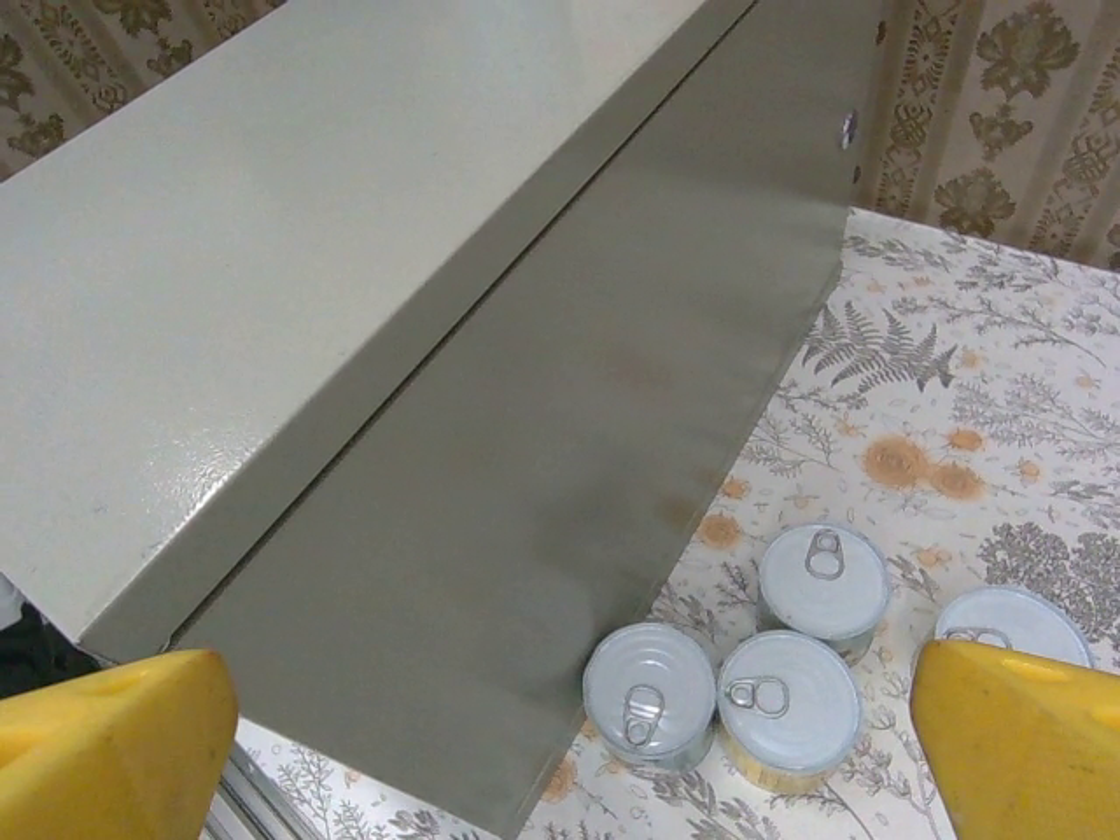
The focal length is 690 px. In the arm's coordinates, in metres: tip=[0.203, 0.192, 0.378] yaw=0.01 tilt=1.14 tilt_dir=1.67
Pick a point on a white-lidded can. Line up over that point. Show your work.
White-lidded can: pixel (823, 576)
Spot straight below the gripper: (591, 712)
Offset right in the picture ≈ 0.099 m
Offset up in the picture ≈ 0.153 m
Picture right, in the arm's axes = (cos(yaw), sin(yaw)) = (cos(0.01), sin(0.01)) = (1.000, 0.010)
Picture up, in the arm's axes = (-sin(yaw), cos(yaw)) = (-0.010, 1.000)
Move = offset right × picture right + offset up × picture up = 0.099 × (1.000, 0.010) + 0.153 × (-0.010, 1.000) = (0.097, 0.154) m
Target = tip + move = (0.203, 0.192) + (0.097, 0.154) = (0.300, 0.346) m
Length of the move = √(0.097² + 0.154²) = 0.182 m
Lined up before the move (within 0.02 m)? 0.182 ≥ 0.02, so no
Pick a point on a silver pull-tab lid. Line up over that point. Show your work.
Silver pull-tab lid: pixel (643, 707)
Spot straight below the gripper: (591, 712)
Offset right in the picture ≈ -0.015 m (measured in the arm's xy plane; from this camera angle, the point appears right of the landing spot)
Offset up in the picture ≈ 0.086 m
Picture right, in the arm's axes = (cos(yaw), sin(yaw)) = (cos(0.01), sin(0.01)) = (1.000, 0.010)
Picture up, in the arm's axes = (-sin(yaw), cos(yaw)) = (-0.010, 1.000)
Move = offset right × picture right + offset up × picture up = -0.015 × (1.000, 0.010) + 0.086 × (-0.010, 1.000) = (-0.016, 0.086) m
Target = tip + move = (0.203, 0.192) + (-0.016, 0.086) = (0.187, 0.278) m
Length of the move = √((-0.016)² + 0.086²) = 0.087 m
Lined up before the move (within 0.02 m)? 0.087 ≥ 0.02, so no
